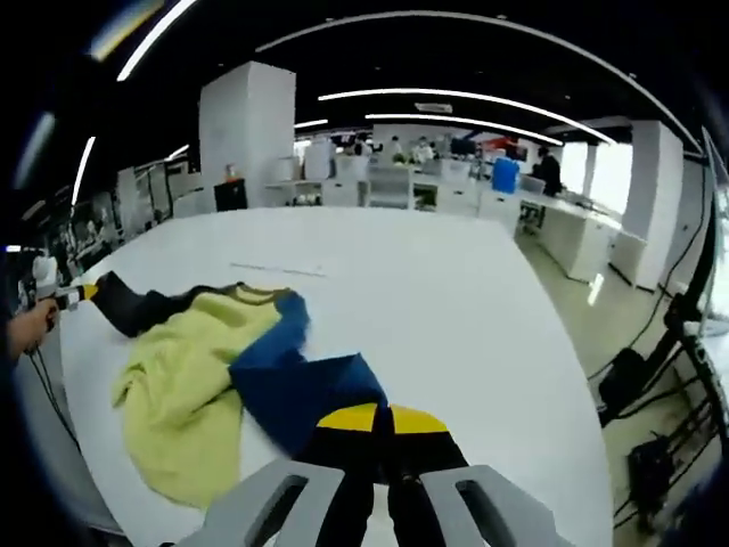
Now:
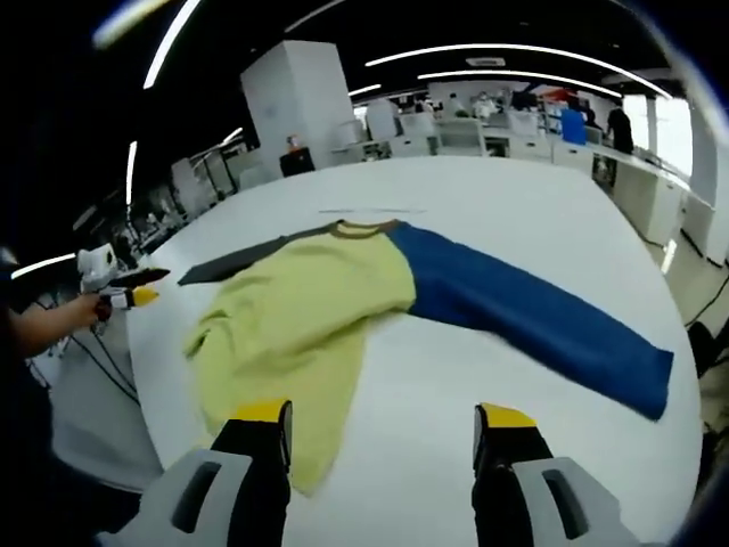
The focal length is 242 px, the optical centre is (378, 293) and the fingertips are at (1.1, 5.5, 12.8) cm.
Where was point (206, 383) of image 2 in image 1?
[131, 435]
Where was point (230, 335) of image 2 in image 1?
[147, 390]
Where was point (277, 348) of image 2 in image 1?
[180, 405]
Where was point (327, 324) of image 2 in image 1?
[218, 385]
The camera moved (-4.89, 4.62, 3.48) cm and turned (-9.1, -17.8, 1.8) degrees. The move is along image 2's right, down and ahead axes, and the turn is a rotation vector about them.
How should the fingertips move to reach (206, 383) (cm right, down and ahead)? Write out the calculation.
In image 1: (131, 435)
Lens distortion: too large to triangulate
Depth by eye ≈ 19.9 cm
Right of the camera ≈ -18.4 cm
Down from the camera ≈ 9.7 cm
Offset = (right, down, depth) - fingertips = (-18.4, 9.7, 19.9) - (1.1, 5.5, 12.8) = (-19.5, 4.2, 7.1) cm
Between the fingers? no
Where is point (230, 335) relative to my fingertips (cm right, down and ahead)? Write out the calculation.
In image 1: (147, 390)
Lens distortion: too large to triangulate
Depth by eye ≈ 25.6 cm
Right of the camera ≈ -18.2 cm
Down from the camera ≈ 5.2 cm
Offset = (right, down, depth) - fingertips = (-18.2, 5.2, 25.6) - (1.1, 5.5, 12.8) = (-19.3, -0.3, 12.8) cm
Between the fingers? no
